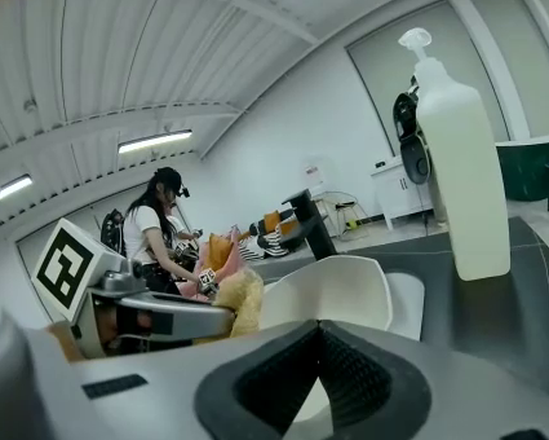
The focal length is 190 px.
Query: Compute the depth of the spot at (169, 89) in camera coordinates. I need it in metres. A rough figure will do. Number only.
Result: 2.5
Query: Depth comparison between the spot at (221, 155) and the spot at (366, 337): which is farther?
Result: spot at (221, 155)
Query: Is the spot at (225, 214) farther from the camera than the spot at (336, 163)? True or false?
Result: true
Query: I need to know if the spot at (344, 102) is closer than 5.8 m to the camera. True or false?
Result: true
